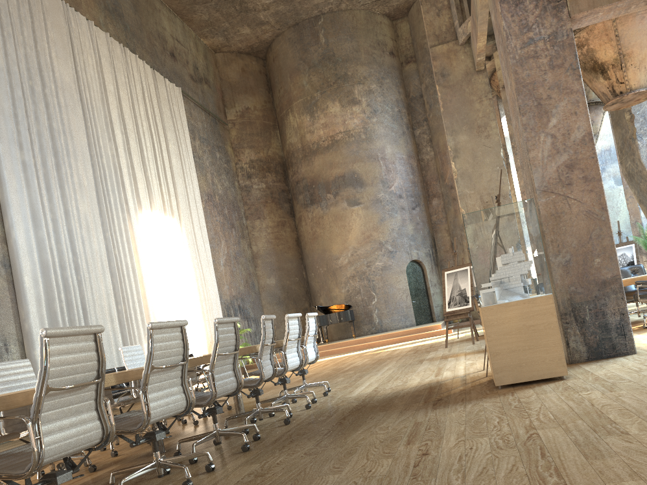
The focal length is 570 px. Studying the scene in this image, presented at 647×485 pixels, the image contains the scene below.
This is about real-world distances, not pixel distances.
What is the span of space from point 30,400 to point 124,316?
385 inches

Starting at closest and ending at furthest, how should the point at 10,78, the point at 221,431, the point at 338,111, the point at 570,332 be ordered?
1. the point at 221,431
2. the point at 570,332
3. the point at 10,78
4. the point at 338,111

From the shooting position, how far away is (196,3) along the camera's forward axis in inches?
749

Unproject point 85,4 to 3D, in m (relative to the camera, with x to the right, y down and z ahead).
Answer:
(-5.51, -5.44, 14.07)

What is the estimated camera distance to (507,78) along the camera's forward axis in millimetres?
6290

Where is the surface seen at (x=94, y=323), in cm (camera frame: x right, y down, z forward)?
(-446, 158, 1101)

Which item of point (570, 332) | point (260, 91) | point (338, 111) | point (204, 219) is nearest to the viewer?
point (570, 332)

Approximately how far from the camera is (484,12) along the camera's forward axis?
10542mm

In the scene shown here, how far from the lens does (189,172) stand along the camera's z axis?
16919mm

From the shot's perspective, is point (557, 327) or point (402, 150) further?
point (402, 150)

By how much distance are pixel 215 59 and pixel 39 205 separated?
13.2m

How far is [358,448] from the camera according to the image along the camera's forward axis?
3.49 m

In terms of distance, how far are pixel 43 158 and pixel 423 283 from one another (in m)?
13.1

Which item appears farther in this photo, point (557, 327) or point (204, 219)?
point (204, 219)

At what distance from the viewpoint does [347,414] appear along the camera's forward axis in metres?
4.94

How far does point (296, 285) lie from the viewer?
21.5 meters

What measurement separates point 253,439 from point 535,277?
52.0 meters

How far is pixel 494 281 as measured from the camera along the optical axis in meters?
29.0

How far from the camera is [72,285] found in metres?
10.7

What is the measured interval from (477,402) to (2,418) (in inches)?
130

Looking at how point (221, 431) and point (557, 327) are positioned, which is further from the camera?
point (557, 327)

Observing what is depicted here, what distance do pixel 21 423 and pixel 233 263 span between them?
47.6ft

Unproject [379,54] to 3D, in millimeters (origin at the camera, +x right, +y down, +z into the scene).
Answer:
(1980, -6543, 21191)
